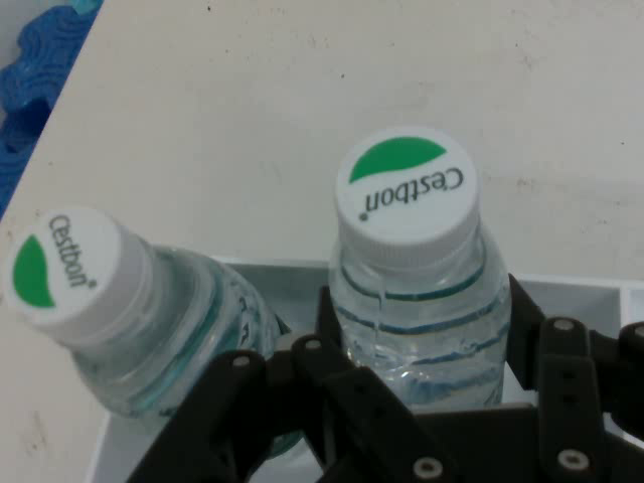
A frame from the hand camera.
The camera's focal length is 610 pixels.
Does the spot at (343,24) appear closer to the camera than the spot at (107,424) in this picture? Return a boolean. Answer: False
Determine whether the spot at (148,42) is positioned at a distance of less than 8.4 inches from the camera. Return a boolean. Answer: False
Which is farther out, the spot at (323,210) or the spot at (77,349)? Answer: spot at (323,210)
Find the depth of the spot at (335,111). [inches] Just the number. Answer: 15.8
Tell me how far into the scene the spot at (60,451) sits, measured from the camera. [inches] Just the number. Answer: 13.3
How much is the distance from the spot at (343,24) to the spot at (60,451), in inches? Just the number. Answer: 12.9
